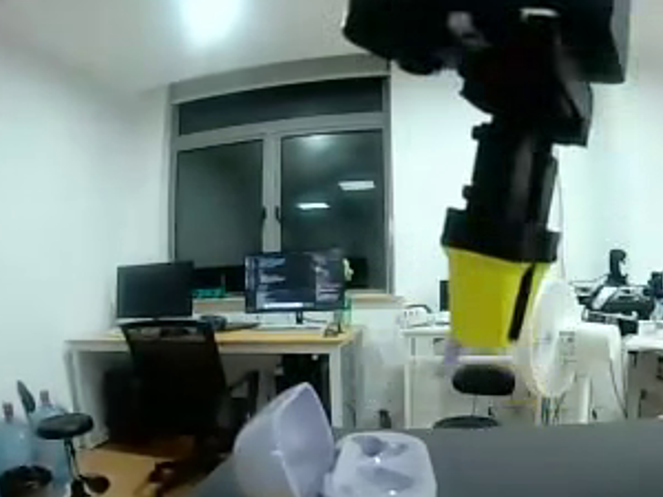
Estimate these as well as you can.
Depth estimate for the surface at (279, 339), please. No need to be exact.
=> 220 centimetres
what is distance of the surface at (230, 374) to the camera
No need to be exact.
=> 235 centimetres
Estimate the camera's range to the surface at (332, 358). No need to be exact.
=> 216 centimetres
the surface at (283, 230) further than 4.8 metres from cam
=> nope
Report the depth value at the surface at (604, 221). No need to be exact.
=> 247 centimetres
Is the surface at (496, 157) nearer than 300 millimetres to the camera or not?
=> yep
